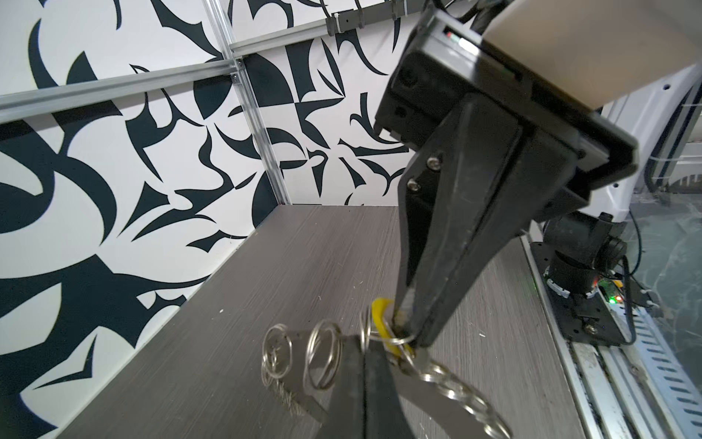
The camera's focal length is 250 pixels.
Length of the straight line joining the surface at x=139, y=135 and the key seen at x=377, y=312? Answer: 0.646 meters
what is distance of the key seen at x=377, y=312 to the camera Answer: 0.097 meters
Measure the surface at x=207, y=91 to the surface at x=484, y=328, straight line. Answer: 0.801 meters
